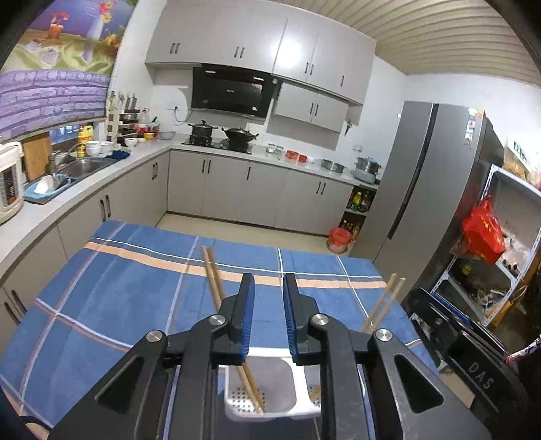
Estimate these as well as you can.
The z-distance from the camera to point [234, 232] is 207.3 cm.
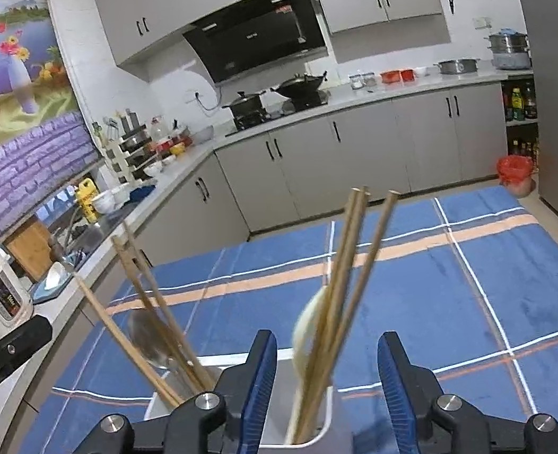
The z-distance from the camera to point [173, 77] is 241.6 cm.
